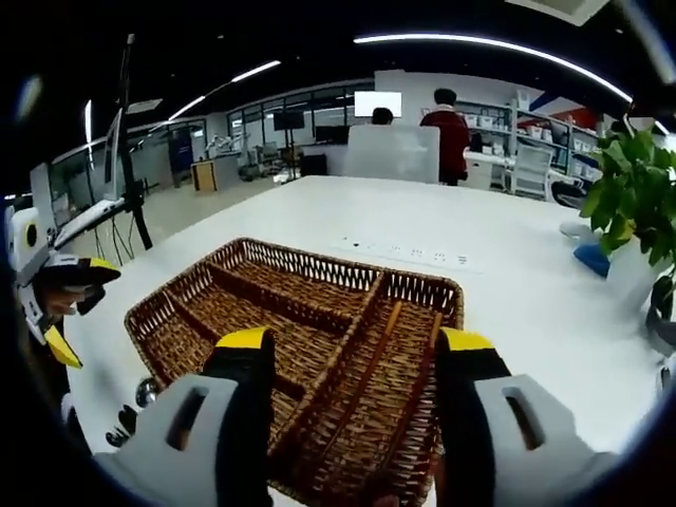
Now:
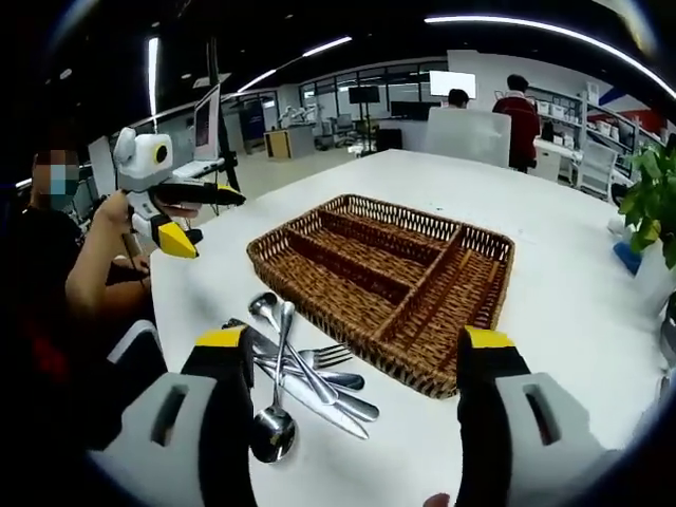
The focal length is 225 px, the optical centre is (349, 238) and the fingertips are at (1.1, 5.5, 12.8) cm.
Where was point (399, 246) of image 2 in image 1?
[299, 312]
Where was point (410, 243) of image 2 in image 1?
[310, 309]
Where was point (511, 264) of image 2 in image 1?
[461, 311]
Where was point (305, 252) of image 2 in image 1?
[190, 322]
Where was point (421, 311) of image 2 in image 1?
[333, 407]
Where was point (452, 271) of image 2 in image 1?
[376, 339]
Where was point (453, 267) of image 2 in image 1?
[377, 332]
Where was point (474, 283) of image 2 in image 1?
[410, 351]
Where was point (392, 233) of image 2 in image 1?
[290, 293]
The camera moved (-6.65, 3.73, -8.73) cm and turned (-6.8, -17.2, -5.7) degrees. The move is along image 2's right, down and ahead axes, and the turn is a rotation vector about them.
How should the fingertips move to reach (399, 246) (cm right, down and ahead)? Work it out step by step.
Match in image 1: (299, 312)
Lens distortion: too large to triangulate
Estimated depth: about 34.0 cm
Right of the camera: about 7.8 cm
Down from the camera: about 1.3 cm
Offset = (right, down, depth) - fingertips = (7.8, 1.3, 34.0) - (1.1, 5.5, 12.8) = (6.7, -4.2, 21.2) cm
Between the fingers? no
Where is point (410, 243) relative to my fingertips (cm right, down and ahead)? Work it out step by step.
Match in image 1: (310, 309)
Lens distortion: too large to triangulate
Estimated depth: about 32.1 cm
Right of the camera: about 9.0 cm
Down from the camera: about 0.8 cm
Offset = (right, down, depth) - fingertips = (9.0, 0.8, 32.1) - (1.1, 5.5, 12.8) = (7.9, -4.7, 19.3) cm
Between the fingers? no
